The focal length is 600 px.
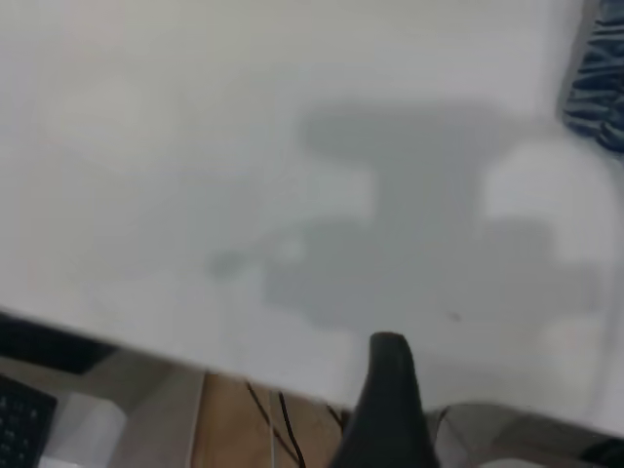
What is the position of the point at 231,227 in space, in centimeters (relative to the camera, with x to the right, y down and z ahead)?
(-3.8, -0.6, 26.3)

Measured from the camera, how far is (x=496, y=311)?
251mm

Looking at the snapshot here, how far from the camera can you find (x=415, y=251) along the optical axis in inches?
9.99

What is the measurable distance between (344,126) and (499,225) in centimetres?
7.7

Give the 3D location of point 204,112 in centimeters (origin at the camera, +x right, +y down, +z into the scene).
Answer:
(-5.0, -5.6, 26.0)

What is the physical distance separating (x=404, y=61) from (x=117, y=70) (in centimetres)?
12.4

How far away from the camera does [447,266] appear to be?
9.94 inches

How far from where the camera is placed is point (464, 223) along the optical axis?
25.0 centimetres

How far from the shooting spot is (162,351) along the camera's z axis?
0.895 feet

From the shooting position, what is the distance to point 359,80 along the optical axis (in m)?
0.250

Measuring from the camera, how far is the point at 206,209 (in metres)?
0.264

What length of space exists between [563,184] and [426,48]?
0.257 feet

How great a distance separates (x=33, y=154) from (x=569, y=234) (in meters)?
0.235

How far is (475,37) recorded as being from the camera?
0.796ft

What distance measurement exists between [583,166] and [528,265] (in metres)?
0.045

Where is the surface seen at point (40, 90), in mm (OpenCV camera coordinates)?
(-123, -67, 268)

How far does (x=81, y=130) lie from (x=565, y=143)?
206 millimetres

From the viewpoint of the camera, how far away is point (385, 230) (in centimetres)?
25.5
